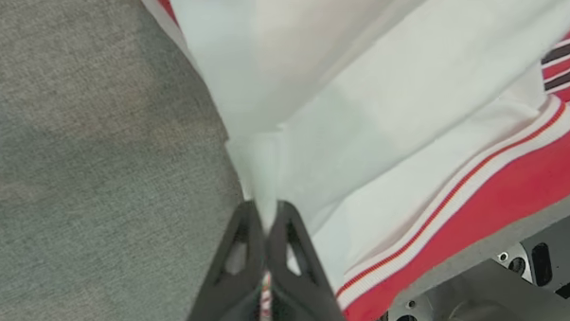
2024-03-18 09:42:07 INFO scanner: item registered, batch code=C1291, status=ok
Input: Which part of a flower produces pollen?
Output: The anther
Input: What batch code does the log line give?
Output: C1291
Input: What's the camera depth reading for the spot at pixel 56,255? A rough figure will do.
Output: Approximately 173 millimeters.
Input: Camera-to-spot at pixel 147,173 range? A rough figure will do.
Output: Approximately 175 millimeters.
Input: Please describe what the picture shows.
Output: A dark two-fingered gripper pinches white fabric with red parts and stripes, lying on a grey textured surface, with some metal hardware visible at the lower right.
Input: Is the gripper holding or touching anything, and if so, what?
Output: The gripper is pinching a piece of the white fabric.
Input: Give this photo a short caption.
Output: Robot gripper pinching white and red cloth
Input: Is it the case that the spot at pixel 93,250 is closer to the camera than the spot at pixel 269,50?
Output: No.
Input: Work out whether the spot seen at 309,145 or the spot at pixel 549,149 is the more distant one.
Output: The spot at pixel 549,149.
